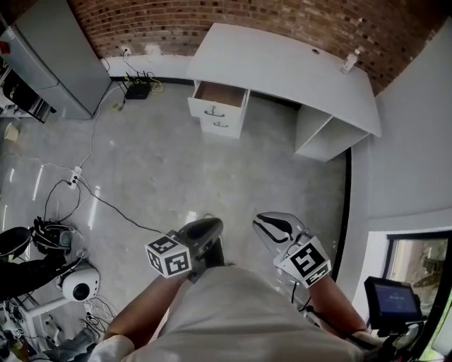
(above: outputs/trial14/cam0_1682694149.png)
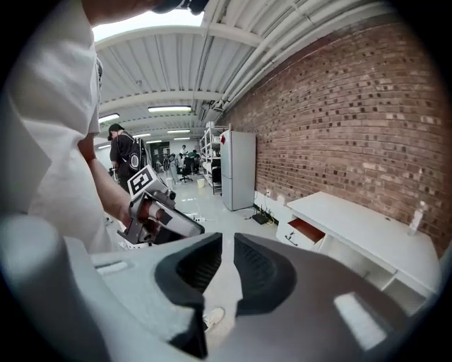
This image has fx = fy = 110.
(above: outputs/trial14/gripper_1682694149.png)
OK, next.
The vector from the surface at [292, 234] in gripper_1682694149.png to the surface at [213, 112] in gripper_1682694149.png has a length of 4.0 m.
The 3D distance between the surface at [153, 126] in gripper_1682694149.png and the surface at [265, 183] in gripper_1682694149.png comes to 5.7 m.
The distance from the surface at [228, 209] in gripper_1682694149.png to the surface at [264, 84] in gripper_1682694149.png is 2.5 m.
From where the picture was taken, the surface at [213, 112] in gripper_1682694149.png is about 3.4 m away.
